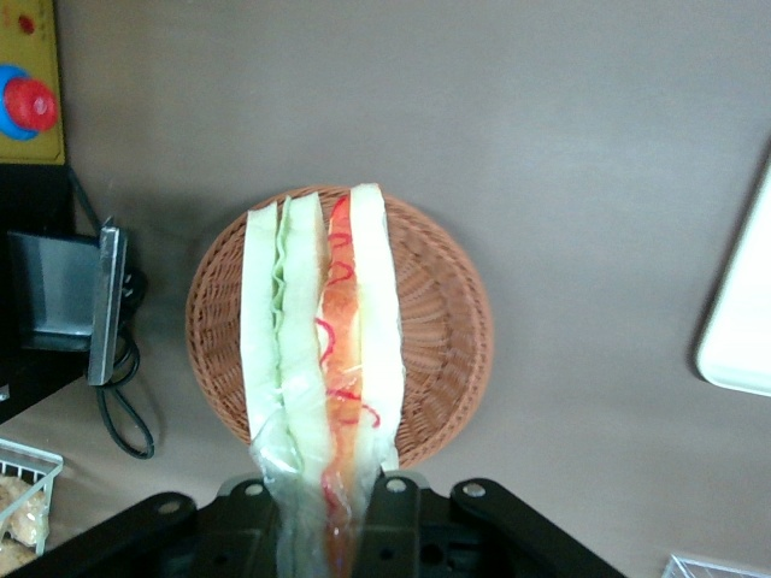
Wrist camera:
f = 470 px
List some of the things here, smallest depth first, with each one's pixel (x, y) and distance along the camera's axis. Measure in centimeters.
- black machine: [37, 199], 43.3 cm
- white tray: [734, 352], 46.9 cm
- brown wicker basket: [446, 322], 47.0 cm
- white plastic basket: [39, 469], 55.2 cm
- bread in plastic bag: [28, 524], 55.5 cm

